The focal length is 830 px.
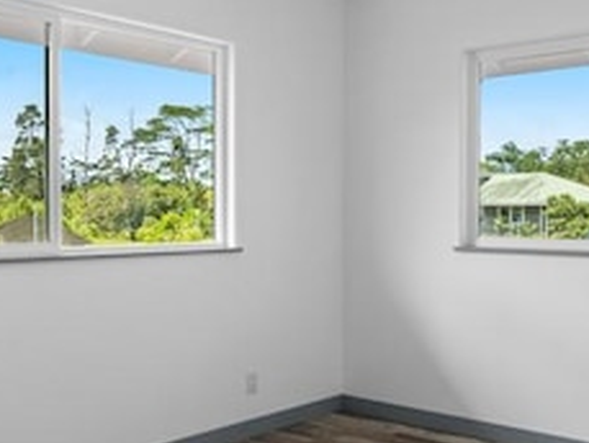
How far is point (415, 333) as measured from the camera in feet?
15.4

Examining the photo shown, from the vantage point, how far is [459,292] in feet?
14.7

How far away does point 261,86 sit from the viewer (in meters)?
4.59

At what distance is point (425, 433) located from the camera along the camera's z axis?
14.9 feet

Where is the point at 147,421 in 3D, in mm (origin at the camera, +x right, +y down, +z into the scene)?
(-681, 955, 4093)

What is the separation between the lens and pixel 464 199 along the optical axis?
4517 mm

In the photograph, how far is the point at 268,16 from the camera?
15.2 feet

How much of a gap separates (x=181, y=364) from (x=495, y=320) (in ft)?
5.37

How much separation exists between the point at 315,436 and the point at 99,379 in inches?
49.7

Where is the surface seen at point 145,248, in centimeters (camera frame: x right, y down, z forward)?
(-70, 13, 412)

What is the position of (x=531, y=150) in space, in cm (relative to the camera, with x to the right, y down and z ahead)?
(128, -38, 432)

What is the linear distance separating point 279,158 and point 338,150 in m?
0.49

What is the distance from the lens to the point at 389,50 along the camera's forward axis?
4.81 meters

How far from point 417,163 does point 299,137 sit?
705 mm

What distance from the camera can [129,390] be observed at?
13.2 feet

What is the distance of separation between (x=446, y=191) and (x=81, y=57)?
6.61 feet

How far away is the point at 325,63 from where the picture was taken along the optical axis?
195 inches

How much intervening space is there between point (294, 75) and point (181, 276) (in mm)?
1358
